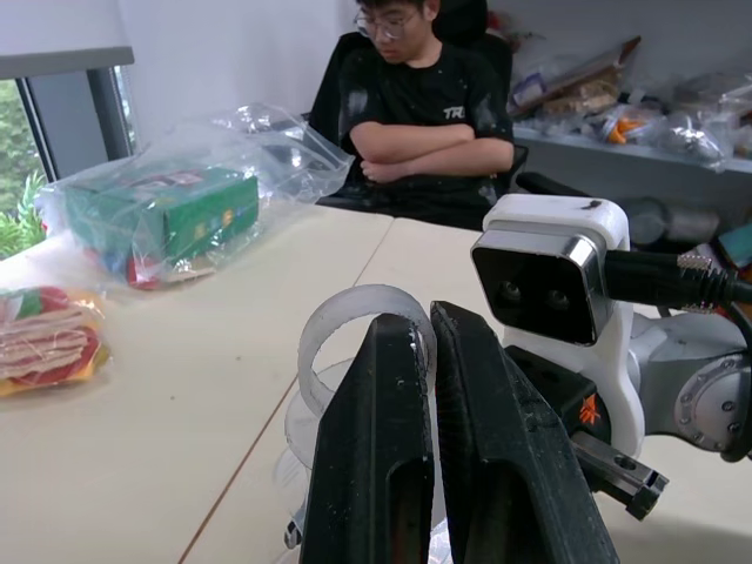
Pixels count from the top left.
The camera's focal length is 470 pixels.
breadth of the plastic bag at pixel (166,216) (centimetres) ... 17.4
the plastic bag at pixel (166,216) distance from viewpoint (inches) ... 17.4
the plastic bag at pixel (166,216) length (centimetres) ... 32.8
